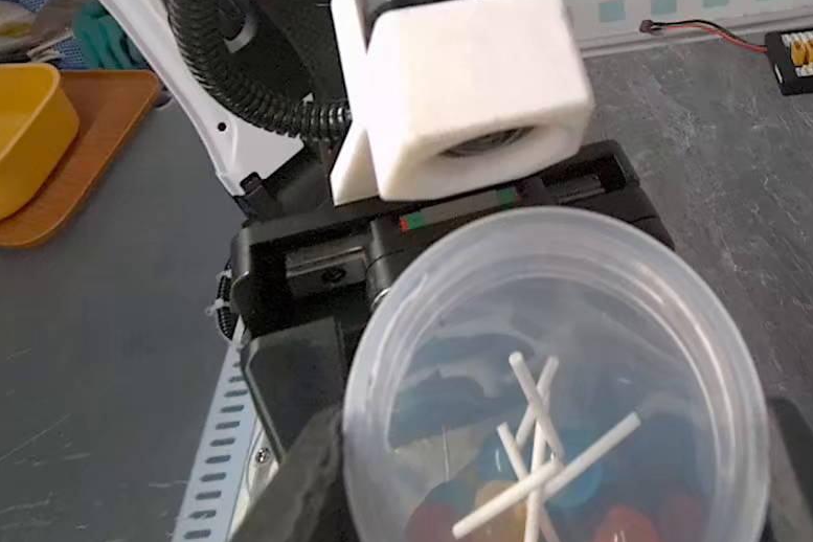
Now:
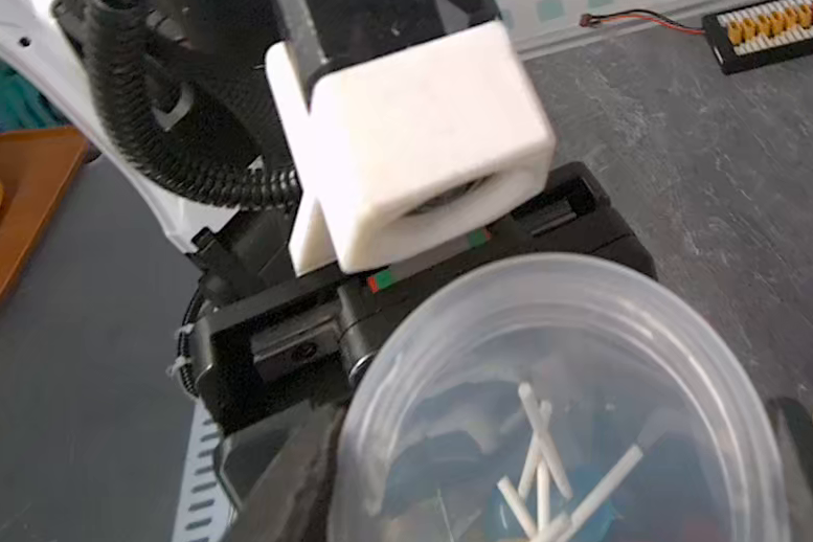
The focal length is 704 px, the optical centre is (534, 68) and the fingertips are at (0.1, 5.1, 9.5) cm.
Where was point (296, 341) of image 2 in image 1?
[327, 265]
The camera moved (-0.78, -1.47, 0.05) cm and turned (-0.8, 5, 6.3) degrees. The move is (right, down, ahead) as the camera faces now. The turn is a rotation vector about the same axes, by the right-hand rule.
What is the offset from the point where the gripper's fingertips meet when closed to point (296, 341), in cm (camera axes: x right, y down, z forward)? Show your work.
Match in image 1: (327, 265)
Lens distortion: small, but non-square pixels can throw off triangulation
Depth ~ 15.5 cm
Right of the camera ~ -5.2 cm
Down from the camera ~ 5.6 cm
From the fingertips = (right, down, depth) - fingertips = (-5.2, 5.6, 15.5) - (0.1, 5.1, 9.5) = (-5.3, 0.5, 6.0) cm
Between the fingers? no
